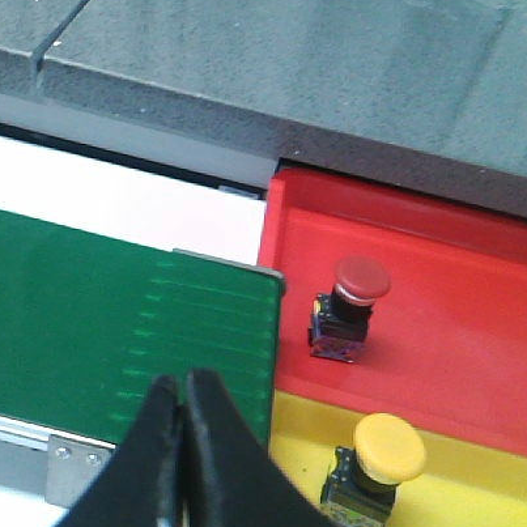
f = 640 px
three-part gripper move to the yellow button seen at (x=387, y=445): Right by 4.1 in, then down by 5.7 in, then forward by 7.3 in.
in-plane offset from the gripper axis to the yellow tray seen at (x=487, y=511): Right by 7.3 in, then down by 8.8 in.
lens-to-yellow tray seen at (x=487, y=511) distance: 15.8 in.
